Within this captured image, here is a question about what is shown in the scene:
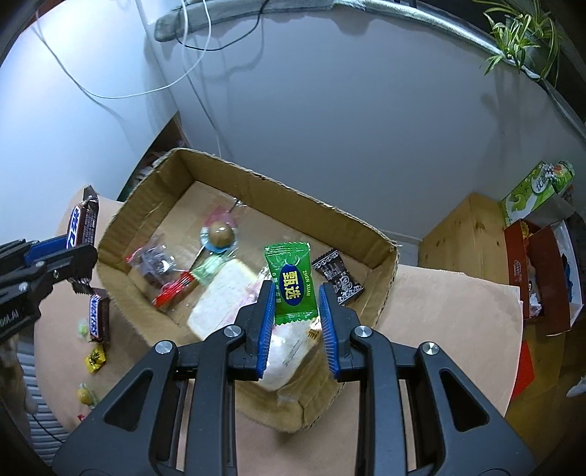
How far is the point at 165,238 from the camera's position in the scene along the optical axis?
0.23 meters

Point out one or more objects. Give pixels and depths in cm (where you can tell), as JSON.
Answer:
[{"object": "green candy packet", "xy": [293, 284], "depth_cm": 11.6}, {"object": "box", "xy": [256, 190], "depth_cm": 21.7}, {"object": "green carton", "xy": [537, 192]}]

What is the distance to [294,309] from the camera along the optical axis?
0.11 m

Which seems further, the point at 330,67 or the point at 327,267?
the point at 330,67

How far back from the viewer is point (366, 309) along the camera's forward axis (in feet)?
0.57

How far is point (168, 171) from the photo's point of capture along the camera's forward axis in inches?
8.81

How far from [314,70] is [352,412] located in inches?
22.60

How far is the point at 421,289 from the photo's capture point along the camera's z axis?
0.693 feet

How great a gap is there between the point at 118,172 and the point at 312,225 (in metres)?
0.52

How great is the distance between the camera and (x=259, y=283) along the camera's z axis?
183 mm

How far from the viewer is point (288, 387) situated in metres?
0.15

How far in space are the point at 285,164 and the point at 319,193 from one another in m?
0.18

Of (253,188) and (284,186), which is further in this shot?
(253,188)

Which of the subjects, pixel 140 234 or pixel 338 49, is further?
pixel 338 49

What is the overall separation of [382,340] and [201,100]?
2.240 ft

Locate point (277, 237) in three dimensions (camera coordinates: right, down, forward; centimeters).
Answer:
(-1.8, 0.7, 23.4)

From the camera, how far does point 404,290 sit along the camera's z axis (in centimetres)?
21.2

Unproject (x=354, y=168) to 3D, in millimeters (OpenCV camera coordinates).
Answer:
(180, -191, 650)
